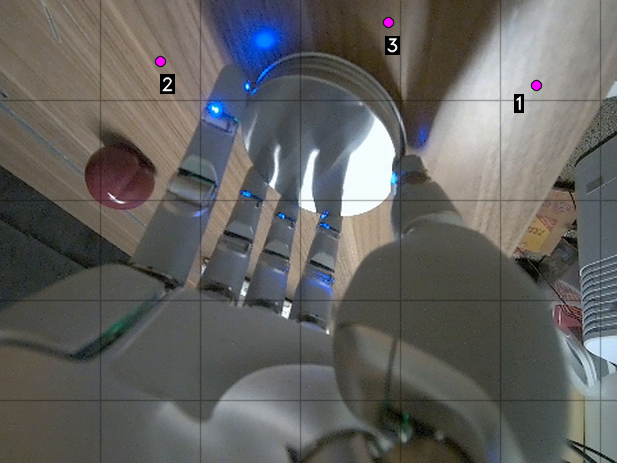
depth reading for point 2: 17.9 centimetres
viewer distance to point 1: 10.8 centimetres
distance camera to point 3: 11.1 centimetres
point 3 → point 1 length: 6.1 centimetres
